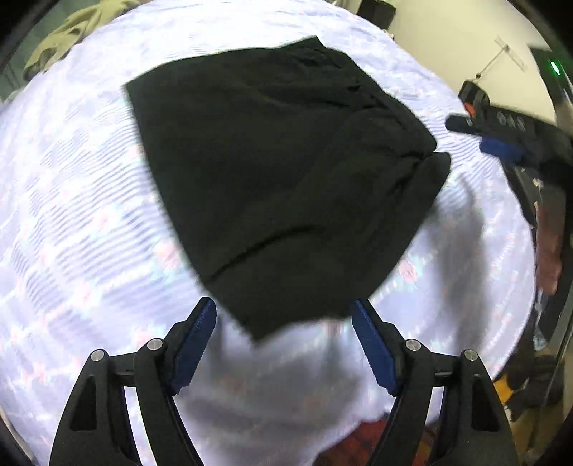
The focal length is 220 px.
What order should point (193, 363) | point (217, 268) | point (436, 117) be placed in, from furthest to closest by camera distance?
point (436, 117), point (217, 268), point (193, 363)

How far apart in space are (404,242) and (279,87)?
17.2 cm

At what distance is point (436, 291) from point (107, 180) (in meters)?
0.311

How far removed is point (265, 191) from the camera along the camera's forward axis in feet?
0.455

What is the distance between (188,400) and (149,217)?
0.134 meters

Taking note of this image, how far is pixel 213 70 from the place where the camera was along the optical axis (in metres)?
0.167

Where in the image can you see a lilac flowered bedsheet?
(72, 200)

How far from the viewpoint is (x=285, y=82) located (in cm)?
16.9

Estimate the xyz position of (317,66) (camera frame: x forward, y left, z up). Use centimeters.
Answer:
(19.0, -3.8, 20.2)

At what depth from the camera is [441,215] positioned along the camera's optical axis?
0.615ft

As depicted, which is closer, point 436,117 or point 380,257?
point 380,257

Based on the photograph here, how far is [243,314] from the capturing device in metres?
0.124

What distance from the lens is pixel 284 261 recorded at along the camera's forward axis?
0.425 ft

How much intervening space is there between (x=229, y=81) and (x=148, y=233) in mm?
153

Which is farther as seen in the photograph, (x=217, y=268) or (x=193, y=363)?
(x=217, y=268)

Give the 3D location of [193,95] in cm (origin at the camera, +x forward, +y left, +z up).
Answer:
(15.4, 8.1, 13.4)

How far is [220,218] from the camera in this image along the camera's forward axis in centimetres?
13.0

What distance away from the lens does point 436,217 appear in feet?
0.606
